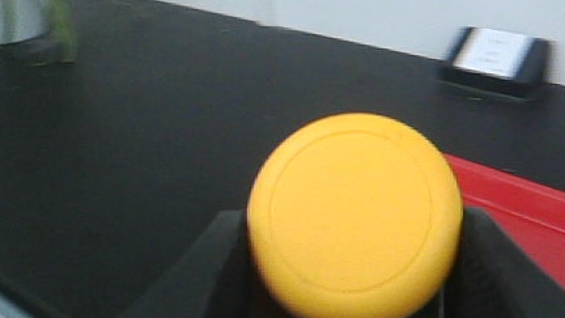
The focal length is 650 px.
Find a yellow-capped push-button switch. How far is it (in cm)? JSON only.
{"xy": [355, 202], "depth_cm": 11.3}
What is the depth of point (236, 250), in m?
0.106
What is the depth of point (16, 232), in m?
0.658
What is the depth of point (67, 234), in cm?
65.4
